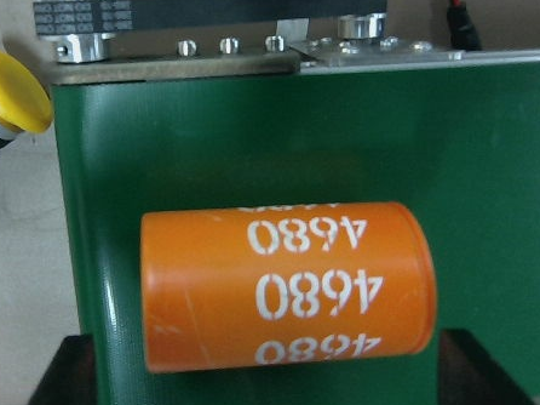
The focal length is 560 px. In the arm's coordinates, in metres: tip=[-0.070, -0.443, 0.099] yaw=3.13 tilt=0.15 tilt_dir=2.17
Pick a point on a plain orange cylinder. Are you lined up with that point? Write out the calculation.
Plain orange cylinder: pixel (277, 285)
Going straight down, the gripper lands at: (261, 344)
Gap right in the image ≈ 0.005 m
Gap up in the image ≈ 0.021 m
Image right, in the arm's axes = (cos(yaw), sin(yaw)) = (cos(3.13), sin(3.13)) = (-1.000, 0.012)
Image up, in the arm's axes = (-sin(yaw), cos(yaw)) = (-0.012, -1.000)
Move = gap right × image right + gap up × image up = 0.005 × (-1.000, 0.012) + 0.021 × (-0.012, -1.000) = (-0.005, -0.021) m
New position = tip + move = (-0.070, -0.443) + (-0.005, -0.021) = (-0.075, -0.464) m
Distance to move = √((-0.005)² + (-0.021)²) = 0.022 m
Lined up (within 0.02 m)? 0.022 ≥ 0.02, so no
